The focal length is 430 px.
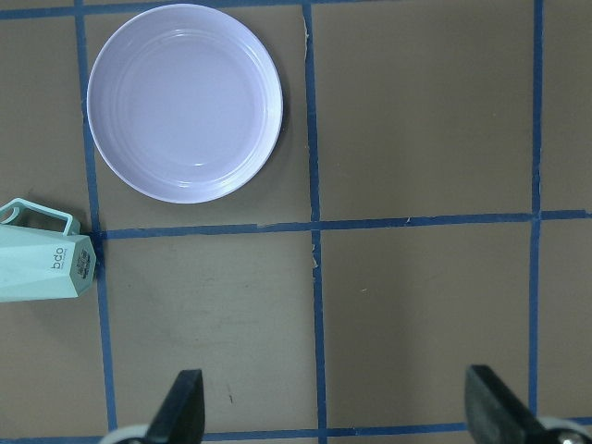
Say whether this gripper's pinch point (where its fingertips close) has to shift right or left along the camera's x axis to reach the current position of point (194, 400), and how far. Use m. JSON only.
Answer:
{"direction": "left", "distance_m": 0.045}

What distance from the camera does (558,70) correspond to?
1.487ft

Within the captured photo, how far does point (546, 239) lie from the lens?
0.470m

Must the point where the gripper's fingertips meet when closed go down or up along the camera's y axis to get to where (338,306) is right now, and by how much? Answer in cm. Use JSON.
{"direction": "down", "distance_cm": 3.5}

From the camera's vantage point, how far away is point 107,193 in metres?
0.472

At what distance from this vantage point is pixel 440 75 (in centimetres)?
45.5

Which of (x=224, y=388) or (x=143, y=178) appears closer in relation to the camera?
(x=143, y=178)

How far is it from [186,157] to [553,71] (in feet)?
1.317

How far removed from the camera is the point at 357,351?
48.4 centimetres

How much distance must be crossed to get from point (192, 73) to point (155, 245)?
19.1cm

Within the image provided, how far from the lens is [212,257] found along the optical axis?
47.7 centimetres

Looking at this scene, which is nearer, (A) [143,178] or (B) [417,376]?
(A) [143,178]

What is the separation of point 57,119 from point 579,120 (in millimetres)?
562

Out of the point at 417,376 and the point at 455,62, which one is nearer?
the point at 455,62

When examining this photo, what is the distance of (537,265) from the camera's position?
1.551 feet

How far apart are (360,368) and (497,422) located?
0.379 m

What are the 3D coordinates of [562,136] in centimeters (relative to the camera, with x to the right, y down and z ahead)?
(28.4, -9.4, 46.0)

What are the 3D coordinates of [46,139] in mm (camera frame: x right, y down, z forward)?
(-275, -92, 467)

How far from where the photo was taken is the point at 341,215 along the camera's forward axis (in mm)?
470

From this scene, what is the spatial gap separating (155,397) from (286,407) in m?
0.150

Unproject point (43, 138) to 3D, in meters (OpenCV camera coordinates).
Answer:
(-0.278, -0.093, 0.467)

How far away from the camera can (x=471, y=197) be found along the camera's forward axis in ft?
1.531

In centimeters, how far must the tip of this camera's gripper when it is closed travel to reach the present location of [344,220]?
31.9

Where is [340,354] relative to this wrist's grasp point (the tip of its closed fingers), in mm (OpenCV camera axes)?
(35, 90, 324)

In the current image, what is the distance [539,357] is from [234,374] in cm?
34.5
